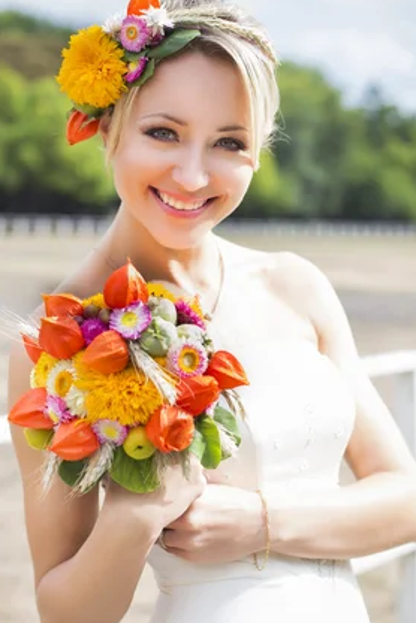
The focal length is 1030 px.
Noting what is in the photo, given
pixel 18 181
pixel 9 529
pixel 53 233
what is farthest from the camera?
pixel 18 181

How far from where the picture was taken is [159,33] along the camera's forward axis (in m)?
1.56

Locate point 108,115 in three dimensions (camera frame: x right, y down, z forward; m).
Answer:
(-0.16, -0.31, 1.63)

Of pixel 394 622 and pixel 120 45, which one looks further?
pixel 394 622

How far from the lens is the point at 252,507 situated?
1571 millimetres

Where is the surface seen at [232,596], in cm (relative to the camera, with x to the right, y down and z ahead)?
(4, 46, 163)

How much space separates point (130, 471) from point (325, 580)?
54 cm

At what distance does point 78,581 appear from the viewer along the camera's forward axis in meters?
1.43

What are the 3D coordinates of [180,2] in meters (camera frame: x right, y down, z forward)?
(-0.04, -0.49, 1.64)

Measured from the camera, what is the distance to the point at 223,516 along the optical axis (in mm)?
1530

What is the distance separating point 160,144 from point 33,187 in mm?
72917

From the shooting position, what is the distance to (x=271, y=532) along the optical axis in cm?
159

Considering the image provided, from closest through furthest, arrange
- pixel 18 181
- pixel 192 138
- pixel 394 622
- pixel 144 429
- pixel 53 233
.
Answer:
pixel 144 429
pixel 192 138
pixel 394 622
pixel 53 233
pixel 18 181

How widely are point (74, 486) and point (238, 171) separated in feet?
1.80

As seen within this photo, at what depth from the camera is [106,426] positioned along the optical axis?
132 centimetres

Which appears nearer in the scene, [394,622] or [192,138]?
[192,138]

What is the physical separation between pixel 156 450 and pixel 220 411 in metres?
0.12

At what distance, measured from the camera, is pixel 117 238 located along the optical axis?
1.66 metres

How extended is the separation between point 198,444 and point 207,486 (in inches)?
8.1

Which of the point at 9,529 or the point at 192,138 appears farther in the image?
the point at 9,529

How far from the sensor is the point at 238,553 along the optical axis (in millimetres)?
1567

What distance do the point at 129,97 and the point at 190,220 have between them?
0.69 feet

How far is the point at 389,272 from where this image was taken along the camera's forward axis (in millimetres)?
43885
